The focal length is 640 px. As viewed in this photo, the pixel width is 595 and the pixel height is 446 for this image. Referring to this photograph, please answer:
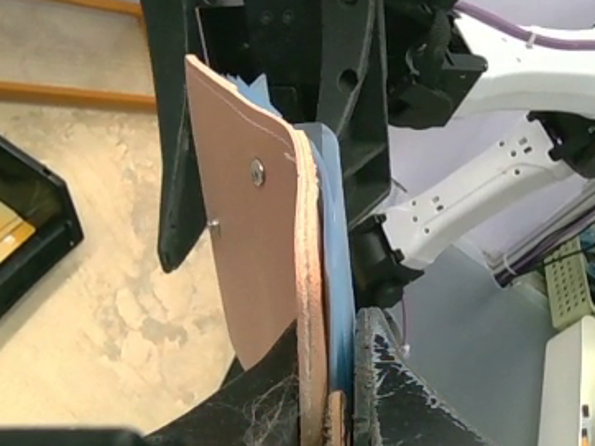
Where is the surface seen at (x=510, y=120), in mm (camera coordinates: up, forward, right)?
(146, 885, 305)

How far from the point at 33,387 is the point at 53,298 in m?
0.09

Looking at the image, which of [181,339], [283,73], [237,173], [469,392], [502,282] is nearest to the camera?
[237,173]

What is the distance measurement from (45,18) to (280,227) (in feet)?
2.54

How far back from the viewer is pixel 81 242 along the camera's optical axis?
2.183 feet

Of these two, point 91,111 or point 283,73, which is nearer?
point 283,73

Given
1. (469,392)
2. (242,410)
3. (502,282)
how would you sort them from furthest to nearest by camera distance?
(502,282) → (469,392) → (242,410)

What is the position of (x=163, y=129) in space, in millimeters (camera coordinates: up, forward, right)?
(40, 283, -57)

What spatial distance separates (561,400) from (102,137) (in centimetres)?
68.0

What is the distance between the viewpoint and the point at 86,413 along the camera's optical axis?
0.57m

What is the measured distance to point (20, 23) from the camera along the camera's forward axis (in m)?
0.79

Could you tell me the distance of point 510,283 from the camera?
1011 millimetres

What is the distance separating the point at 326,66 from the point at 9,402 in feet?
1.41

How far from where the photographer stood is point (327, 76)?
0.854ft

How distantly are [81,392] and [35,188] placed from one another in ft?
0.61

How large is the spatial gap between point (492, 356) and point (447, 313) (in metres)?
0.09

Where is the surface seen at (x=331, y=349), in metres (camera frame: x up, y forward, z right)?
(-0.021, 0.105, 0.006)

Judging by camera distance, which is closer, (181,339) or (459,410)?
(181,339)

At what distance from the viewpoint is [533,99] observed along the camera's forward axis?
465mm

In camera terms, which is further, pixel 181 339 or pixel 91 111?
pixel 91 111

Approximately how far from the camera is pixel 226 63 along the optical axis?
1.010 feet

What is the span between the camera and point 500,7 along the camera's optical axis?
782mm

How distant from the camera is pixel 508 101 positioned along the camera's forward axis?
45.4cm
